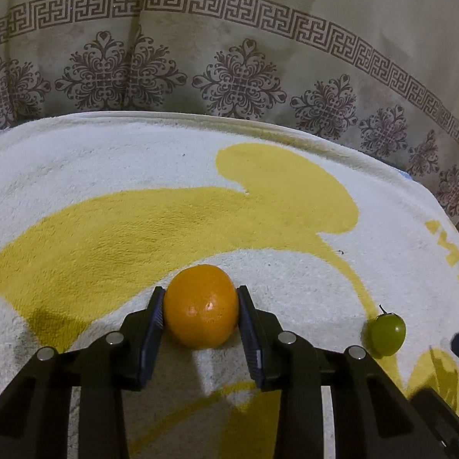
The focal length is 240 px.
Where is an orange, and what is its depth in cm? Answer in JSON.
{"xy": [199, 305], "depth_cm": 9.9}
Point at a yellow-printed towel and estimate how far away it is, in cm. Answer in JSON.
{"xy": [51, 230], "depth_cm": 13.0}
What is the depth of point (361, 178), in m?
0.255
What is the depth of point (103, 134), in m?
0.216
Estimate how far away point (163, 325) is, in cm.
11.5
